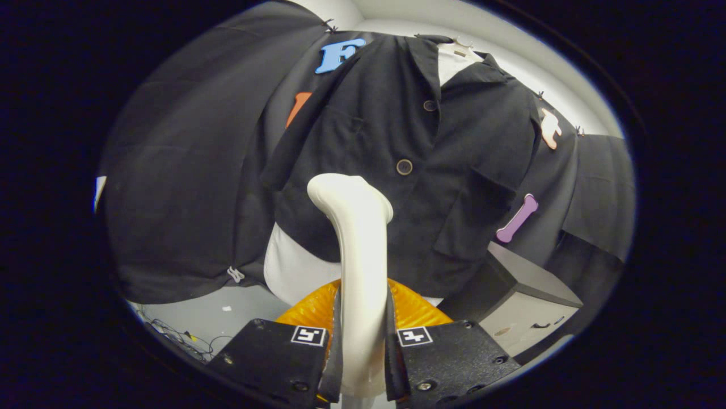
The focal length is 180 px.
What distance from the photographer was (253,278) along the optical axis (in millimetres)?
1042

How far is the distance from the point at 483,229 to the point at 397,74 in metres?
0.338

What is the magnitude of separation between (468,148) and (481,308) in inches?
11.72

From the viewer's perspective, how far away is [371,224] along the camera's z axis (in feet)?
0.443

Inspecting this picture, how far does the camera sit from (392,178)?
0.253 metres

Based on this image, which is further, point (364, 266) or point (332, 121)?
point (332, 121)

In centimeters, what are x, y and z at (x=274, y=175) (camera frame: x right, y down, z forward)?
(-16.2, -6.2, 28.3)

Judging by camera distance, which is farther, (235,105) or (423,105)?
(235,105)

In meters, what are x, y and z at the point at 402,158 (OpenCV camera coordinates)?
(0.050, -0.079, 0.250)

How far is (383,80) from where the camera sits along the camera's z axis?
0.797ft

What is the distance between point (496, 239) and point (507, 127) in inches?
29.93

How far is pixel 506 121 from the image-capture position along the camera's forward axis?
224 millimetres

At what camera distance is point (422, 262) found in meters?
0.259

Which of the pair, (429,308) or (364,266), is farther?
(364,266)

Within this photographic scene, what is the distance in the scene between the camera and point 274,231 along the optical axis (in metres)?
0.290

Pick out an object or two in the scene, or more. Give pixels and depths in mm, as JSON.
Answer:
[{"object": "white steamer handle", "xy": [361, 267], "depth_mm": 115}, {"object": "hanging black shirt", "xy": [408, 170], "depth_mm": 249}]

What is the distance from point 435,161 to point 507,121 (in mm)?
195

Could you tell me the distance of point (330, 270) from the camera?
0.887 feet
